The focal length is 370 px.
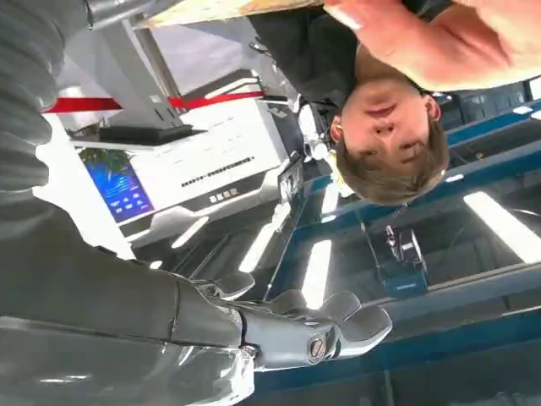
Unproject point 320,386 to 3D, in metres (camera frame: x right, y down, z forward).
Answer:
(0.345, 1.247, 2.451)

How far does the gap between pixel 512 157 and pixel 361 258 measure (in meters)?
2.013

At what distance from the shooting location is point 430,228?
382.8 cm

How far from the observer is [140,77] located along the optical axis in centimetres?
136.5

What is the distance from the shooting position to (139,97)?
131.7 cm

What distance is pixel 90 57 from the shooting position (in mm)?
1308

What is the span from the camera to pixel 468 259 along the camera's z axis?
10.914 feet

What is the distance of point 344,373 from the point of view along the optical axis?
2.410m

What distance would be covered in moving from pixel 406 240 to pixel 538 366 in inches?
39.57

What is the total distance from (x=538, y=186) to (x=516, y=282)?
2.016 m

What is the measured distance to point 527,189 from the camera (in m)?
3.696

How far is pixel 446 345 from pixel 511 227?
3.982 feet

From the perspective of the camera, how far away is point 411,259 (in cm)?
220.4

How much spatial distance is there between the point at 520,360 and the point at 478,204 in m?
1.637

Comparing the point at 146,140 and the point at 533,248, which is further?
the point at 533,248

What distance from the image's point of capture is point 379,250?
234.4 cm

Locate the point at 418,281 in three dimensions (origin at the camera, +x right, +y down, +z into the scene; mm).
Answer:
(905, 477, 2162)

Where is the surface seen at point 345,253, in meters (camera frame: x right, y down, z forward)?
(0.836, 0.559, 4.014)

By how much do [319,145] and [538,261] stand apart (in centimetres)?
162.1
